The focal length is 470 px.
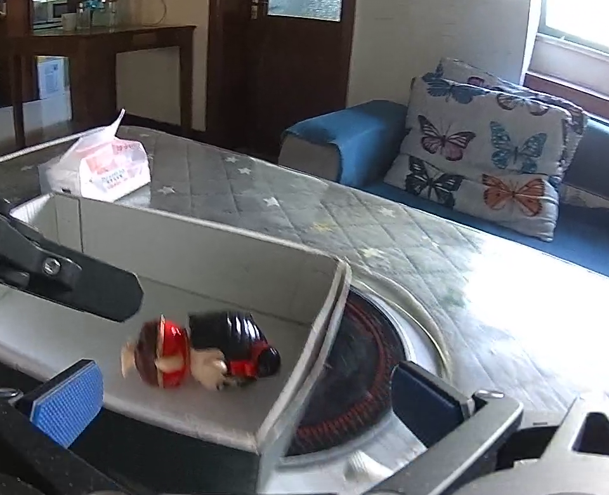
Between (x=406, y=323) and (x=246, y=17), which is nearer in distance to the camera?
(x=406, y=323)

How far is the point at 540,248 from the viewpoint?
1298 millimetres

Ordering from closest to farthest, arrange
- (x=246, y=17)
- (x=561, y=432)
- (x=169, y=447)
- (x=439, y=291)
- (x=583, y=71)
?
1. (x=561, y=432)
2. (x=169, y=447)
3. (x=439, y=291)
4. (x=583, y=71)
5. (x=246, y=17)

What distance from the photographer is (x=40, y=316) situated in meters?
0.34

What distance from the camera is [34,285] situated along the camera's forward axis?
0.14 meters

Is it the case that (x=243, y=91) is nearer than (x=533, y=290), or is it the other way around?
(x=533, y=290)

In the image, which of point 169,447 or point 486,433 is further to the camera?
point 169,447

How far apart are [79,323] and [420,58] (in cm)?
185.8

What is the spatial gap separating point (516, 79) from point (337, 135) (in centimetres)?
89.9

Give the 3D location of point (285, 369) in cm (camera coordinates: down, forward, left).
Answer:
(8.7, 32.8, 1.3)

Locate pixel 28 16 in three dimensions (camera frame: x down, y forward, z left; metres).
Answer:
(-2.124, 3.343, 2.419)

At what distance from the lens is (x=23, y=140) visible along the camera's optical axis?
2430 mm

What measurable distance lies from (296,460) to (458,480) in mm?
221

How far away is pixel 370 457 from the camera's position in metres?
0.27

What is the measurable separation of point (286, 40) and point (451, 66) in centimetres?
103.0

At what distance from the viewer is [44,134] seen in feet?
9.49

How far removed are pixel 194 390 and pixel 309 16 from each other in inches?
93.61

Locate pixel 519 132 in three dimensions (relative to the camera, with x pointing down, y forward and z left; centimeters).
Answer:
(-37.5, 142.1, -72.5)

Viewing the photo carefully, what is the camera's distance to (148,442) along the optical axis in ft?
0.67

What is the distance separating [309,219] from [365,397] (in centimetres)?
27.8

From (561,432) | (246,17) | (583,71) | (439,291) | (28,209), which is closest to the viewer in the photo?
(561,432)

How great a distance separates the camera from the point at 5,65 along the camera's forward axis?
3354 mm

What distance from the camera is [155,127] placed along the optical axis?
106.43 inches
